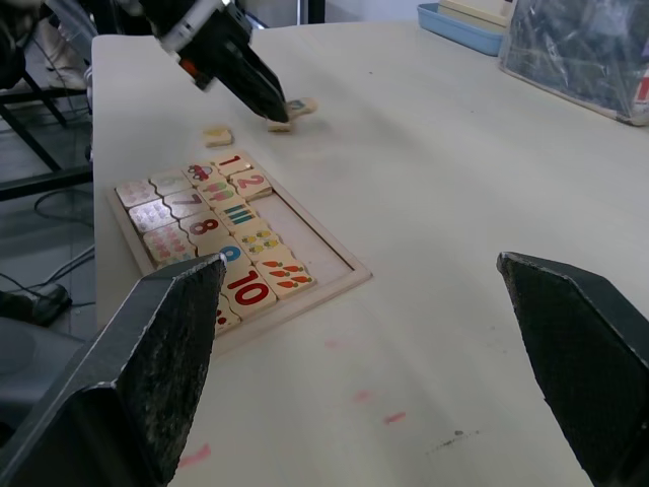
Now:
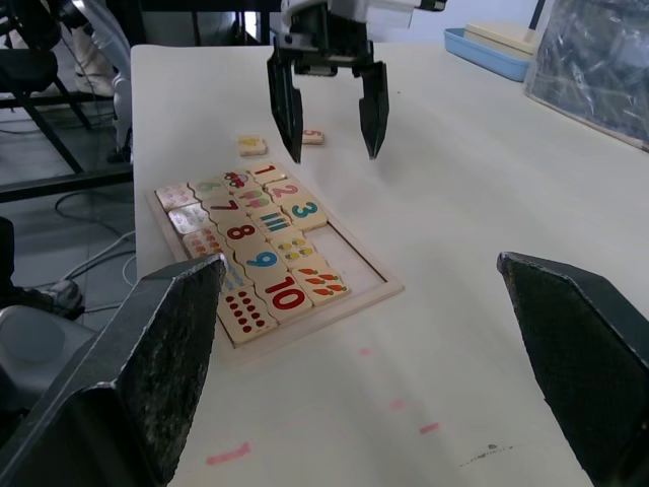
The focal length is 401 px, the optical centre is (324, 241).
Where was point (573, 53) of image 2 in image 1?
[545, 24]
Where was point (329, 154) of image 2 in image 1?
[296, 142]
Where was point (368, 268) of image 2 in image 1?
[335, 257]
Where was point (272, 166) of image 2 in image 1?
[237, 157]
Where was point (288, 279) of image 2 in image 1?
[252, 273]
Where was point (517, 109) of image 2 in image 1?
[492, 84]
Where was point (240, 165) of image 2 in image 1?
[205, 157]
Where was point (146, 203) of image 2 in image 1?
[106, 202]
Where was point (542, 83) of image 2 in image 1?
[515, 56]
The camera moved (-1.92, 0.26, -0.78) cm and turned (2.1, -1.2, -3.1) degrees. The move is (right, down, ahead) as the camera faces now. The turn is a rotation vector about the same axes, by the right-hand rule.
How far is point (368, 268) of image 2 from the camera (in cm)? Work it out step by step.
Same point in image 1: (335, 257)
Lens distortion: small
Corrected for the turn = (335, 257) rotated by (-2.1, 1.2, 3.1) degrees = (342, 273)
Shift in x = 342 - 368 = -26 px
Pixels from centre = 342 - 324 = 18 px
Depth = (focal length × move right - pixels from centre × move ahead) / shift = (401 × (-1.92) - 18 × (-0.78)) / (-26) = (-769.92 - (-14.04)) / (-26) = -755.88 / (-26) = 29.1 cm
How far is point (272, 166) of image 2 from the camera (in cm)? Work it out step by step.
Same point in image 1: (237, 157)
Lens distortion: small
Corrected for the turn = (237, 157) rotated by (-2.1, 1.2, 3.1) degrees = (251, 168)
Shift in x = 251 - 272 = -21 px
Pixels from centre = 251 - 324 = -73 px
Depth = (focal length × move right - pixels from centre × move ahead) / shift = (401 × (-1.92) - (-73) × (-0.78)) / (-21) = (-769.92 - 56.94) / (-21) = -826.86 / (-21) = 39.4 cm
